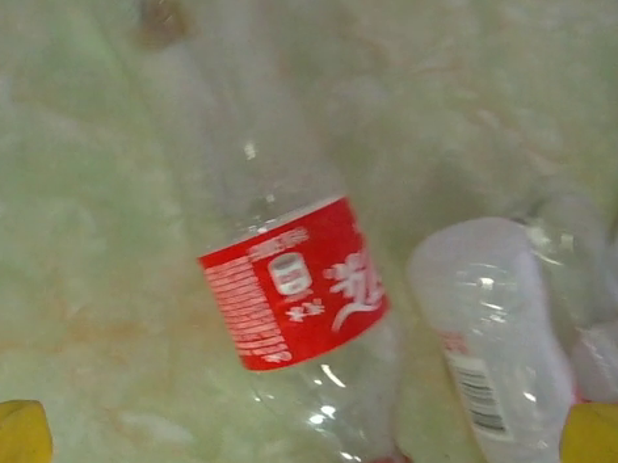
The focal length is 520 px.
**Question:** Which one is more distant from the lens: point (521, 308) or the red-label bottle at (291, 281)?
**Answer:** point (521, 308)

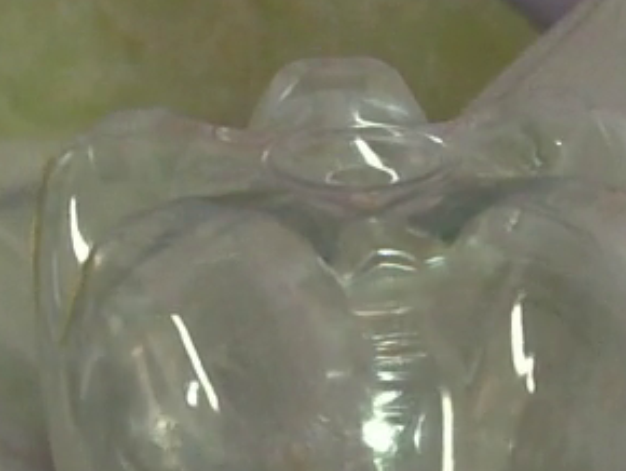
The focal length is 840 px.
**Question:** Which one is more distant from the lens: point (529, 27) or point (52, 124)?
**Answer:** point (529, 27)

